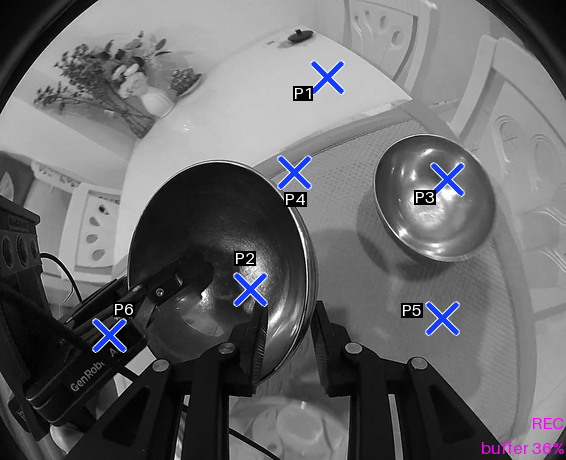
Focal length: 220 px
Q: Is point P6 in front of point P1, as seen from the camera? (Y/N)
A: Y
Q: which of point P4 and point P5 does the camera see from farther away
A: point P4
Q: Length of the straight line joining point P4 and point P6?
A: ~235 millimetres
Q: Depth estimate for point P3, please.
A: ~133 millimetres
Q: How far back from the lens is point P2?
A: ~148 millimetres
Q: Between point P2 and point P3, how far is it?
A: ~177 millimetres
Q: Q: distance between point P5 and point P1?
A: ~390 millimetres
